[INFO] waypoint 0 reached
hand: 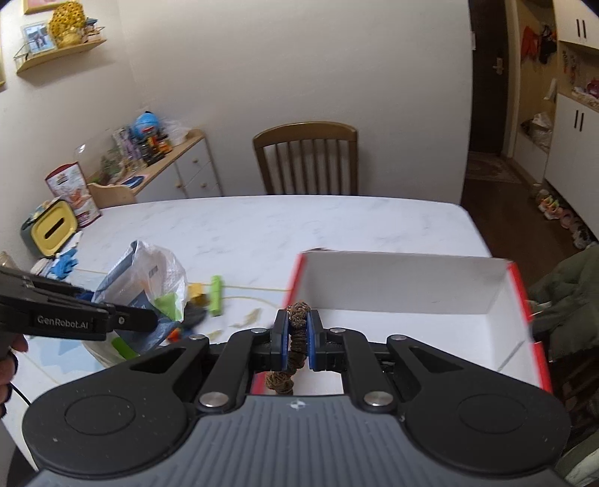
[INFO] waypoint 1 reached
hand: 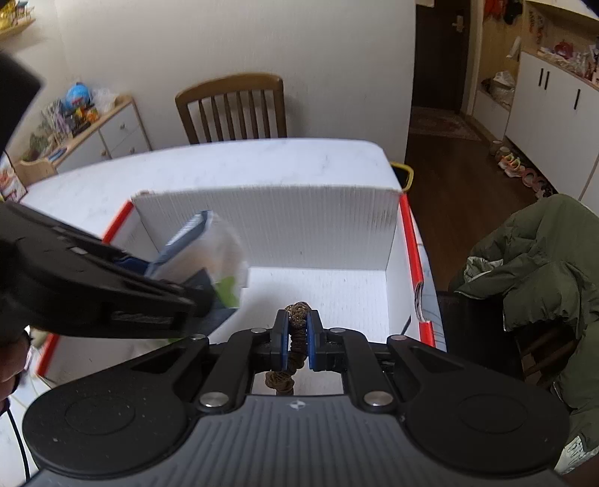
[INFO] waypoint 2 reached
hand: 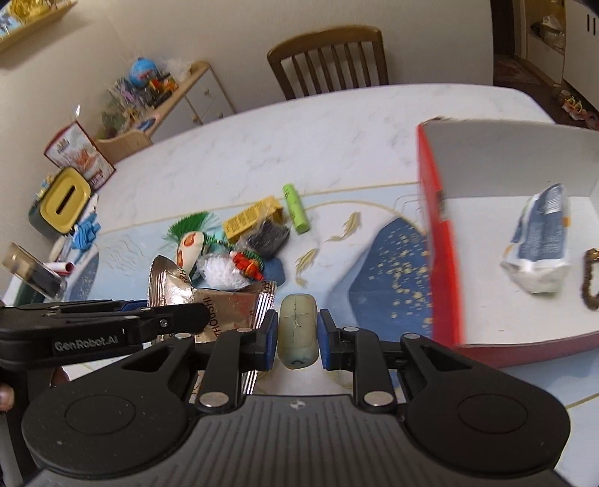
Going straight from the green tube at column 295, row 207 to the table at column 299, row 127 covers 21.8 centimeters.
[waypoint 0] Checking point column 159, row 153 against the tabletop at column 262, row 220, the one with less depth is the tabletop at column 262, row 220.
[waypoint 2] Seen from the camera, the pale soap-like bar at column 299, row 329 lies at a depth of 12.8 centimeters.
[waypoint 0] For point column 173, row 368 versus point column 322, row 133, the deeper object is point column 322, row 133.
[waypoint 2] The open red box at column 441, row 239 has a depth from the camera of 17.8 centimeters.
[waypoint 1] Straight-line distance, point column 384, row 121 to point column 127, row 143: 119.3 centimeters.
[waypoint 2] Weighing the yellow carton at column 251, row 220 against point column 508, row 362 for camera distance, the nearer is point column 508, row 362.
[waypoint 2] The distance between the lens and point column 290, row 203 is 36.2 centimeters.
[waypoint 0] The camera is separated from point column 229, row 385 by 6.2 centimeters.
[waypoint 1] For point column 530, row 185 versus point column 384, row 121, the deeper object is point column 530, row 185.
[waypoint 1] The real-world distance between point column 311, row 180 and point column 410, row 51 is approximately 94.8 centimeters.
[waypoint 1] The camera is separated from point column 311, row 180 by 43.2 centimeters.
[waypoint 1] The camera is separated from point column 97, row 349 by 20.6 centimeters.
